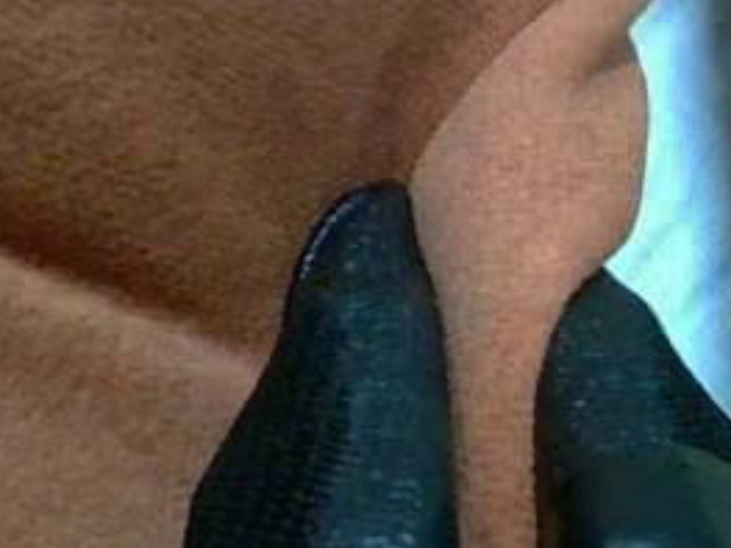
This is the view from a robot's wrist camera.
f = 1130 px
Prompt: Estimate depth: the spot at (x=471, y=232). In millimeters, please. Roughly is fine. Digits only.
Response: 79

Prompt: How far does the spot at (x=649, y=474) lie from the point of view of this shot (millimeters)? Roughly is fine. Digits only.
Response: 63

Prompt: Please estimate how far the spot at (x=471, y=232) lies from the spot at (x=132, y=34). In millimeters, please. Roughly is fine. Digits only.
Response: 29

Prompt: Camera-to-spot at (x=132, y=34) range (millimeters)? Roughly is fine. Digits only.
Response: 82

Prompt: Of the spot at (x=512, y=518) and the spot at (x=301, y=143), which is a longer way from the camera?
Response: spot at (x=301, y=143)

Prompt: how far away is the spot at (x=562, y=168) from the camera in this shot
In millimeters, please. Roughly is fine. Digits only.
Response: 82

Prompt: What's the length of the vector from the spot at (x=562, y=168) to the spot at (x=649, y=474) (millimeters)? Roughly is fine. Digits only.
Response: 27

